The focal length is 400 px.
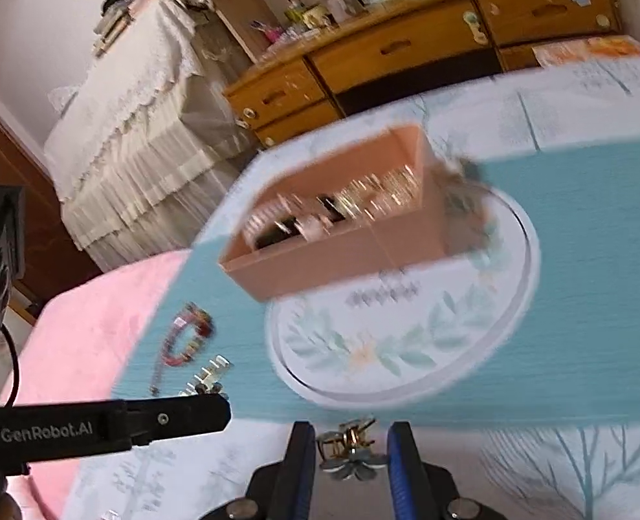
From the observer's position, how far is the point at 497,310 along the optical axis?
0.20 meters

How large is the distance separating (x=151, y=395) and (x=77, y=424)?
0.880 feet

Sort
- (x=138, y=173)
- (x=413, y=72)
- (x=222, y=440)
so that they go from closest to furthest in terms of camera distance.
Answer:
(x=222, y=440), (x=413, y=72), (x=138, y=173)

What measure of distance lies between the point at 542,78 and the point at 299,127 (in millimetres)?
961

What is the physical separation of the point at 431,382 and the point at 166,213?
163.2cm

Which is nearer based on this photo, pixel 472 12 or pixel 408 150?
pixel 408 150

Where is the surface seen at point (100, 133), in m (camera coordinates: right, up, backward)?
(-1.027, 0.636, -1.602)

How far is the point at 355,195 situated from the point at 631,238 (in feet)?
0.74

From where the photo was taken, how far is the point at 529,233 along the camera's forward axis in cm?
22.6

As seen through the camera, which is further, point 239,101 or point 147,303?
point 239,101

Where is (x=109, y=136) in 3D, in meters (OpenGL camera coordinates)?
(-0.951, 0.597, -1.560)

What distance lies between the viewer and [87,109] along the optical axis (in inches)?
63.95

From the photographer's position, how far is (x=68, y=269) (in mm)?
2925

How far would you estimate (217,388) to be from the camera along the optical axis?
11.25 inches

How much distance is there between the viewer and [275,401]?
24.4 centimetres

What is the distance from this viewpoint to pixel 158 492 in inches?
9.52

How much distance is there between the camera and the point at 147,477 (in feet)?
0.85

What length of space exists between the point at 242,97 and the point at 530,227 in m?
1.19

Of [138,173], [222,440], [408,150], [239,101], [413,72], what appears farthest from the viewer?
[138,173]

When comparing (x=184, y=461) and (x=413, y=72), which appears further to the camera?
(x=413, y=72)

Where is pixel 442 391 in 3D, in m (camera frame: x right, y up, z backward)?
(0.062, -0.065, -0.185)

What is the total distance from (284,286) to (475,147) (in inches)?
8.18

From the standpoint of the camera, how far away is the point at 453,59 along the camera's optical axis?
921 mm
